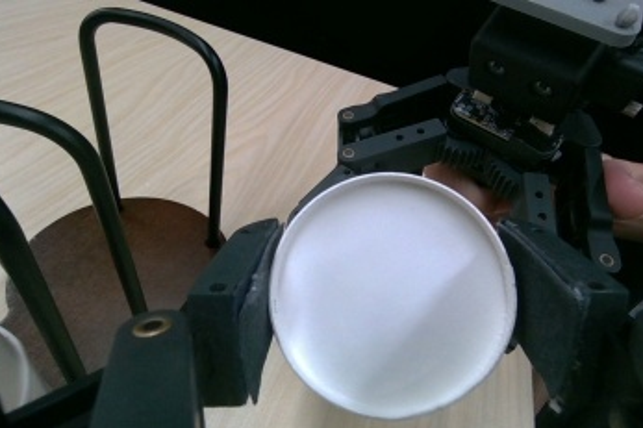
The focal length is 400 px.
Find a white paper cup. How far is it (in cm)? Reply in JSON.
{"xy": [395, 291], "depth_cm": 8.7}
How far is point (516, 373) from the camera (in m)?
0.235
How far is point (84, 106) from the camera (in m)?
0.328
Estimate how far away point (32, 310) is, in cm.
11.6
